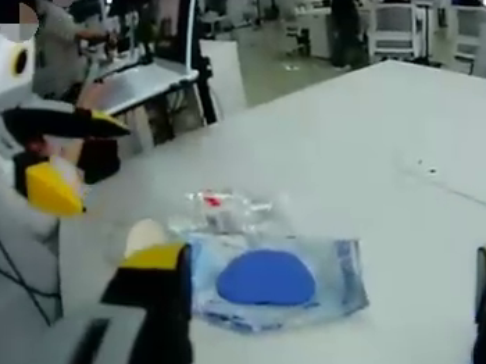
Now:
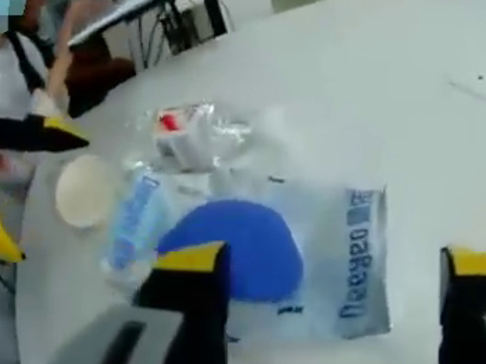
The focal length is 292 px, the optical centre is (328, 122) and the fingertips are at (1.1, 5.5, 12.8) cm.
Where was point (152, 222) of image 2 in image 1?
[207, 267]
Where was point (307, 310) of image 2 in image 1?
[321, 305]
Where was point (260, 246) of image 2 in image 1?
[287, 274]
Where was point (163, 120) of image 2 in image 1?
[207, 199]
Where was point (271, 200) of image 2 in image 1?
[289, 249]
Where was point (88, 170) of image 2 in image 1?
[148, 230]
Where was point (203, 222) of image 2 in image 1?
[243, 264]
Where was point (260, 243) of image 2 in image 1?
[287, 273]
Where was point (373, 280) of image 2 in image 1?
[357, 284]
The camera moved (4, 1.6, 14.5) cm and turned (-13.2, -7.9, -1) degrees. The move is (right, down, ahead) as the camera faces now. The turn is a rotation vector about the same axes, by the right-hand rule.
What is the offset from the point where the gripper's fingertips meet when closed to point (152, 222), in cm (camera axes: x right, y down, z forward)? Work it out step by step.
In image 1: (207, 267)
Lens distortion: too large to triangulate
Estimated depth ≈ 19.3 cm
Right of the camera ≈ -14.2 cm
Down from the camera ≈ 8.1 cm
From the fingertips = (right, down, depth) − fingertips = (-14.2, 8.1, 19.3) − (1.1, 5.5, 12.8) = (-15.3, 2.6, 6.5) cm
Would closing now pinch that exact spot? no
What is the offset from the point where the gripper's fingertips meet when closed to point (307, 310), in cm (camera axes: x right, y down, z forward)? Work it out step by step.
In image 1: (321, 305)
Lens distortion: too large to triangulate
Estimated depth ≈ 13.8 cm
Right of the camera ≈ -1.2 cm
Down from the camera ≈ 10.5 cm
From the fingertips = (right, down, depth) − fingertips = (-1.2, 10.5, 13.8) − (1.1, 5.5, 12.8) = (-2.3, 5.0, 1.0) cm
Would closing now pinch that exact spot? no
